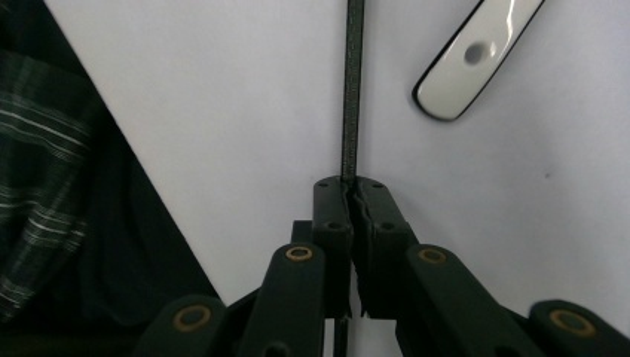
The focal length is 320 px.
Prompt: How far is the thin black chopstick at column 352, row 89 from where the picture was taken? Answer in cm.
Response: 10 cm.

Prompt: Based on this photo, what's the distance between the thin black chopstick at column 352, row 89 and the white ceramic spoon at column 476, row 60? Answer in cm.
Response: Estimated: 4 cm.

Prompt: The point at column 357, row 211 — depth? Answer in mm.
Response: 83 mm or so.

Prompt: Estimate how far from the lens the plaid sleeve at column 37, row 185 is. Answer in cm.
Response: Somewhere near 19 cm.

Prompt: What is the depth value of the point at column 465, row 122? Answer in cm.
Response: Looks like 10 cm.

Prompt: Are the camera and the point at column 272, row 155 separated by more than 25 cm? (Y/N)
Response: N

